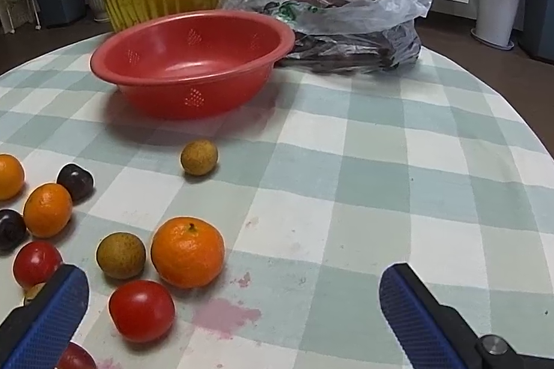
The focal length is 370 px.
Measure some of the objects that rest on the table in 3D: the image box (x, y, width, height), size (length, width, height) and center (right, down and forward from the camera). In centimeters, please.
- red tomato: [109, 280, 66, 63]; [3.1, 2.5, 2.8]; [-6.3, 6.7, 16.5] cm
- orange fruit: [151, 217, 74, 72]; [3.5, 3.1, 3.2]; [-4.5, 4.2, 18.9] cm

